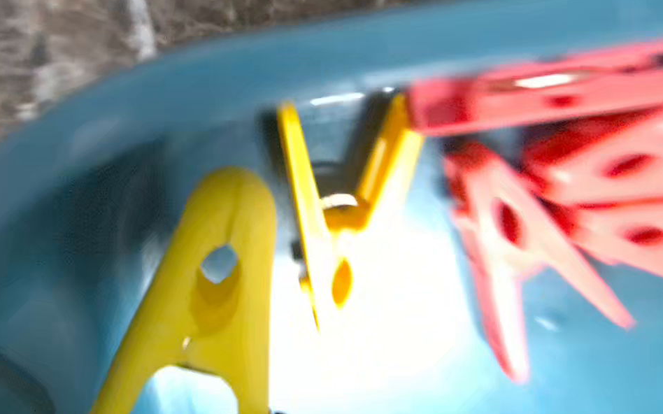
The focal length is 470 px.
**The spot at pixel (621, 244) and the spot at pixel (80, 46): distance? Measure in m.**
~0.126 metres

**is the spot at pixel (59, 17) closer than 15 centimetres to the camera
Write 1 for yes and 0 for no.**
1

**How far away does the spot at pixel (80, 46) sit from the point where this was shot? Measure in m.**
The camera is 0.092 metres from the spot at pixel (80, 46).

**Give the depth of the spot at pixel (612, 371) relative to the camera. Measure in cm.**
About 14.7 centimetres.

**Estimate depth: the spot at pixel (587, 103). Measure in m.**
Somewhere near 0.092 metres.

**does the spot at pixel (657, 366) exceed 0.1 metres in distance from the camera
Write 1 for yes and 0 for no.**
1

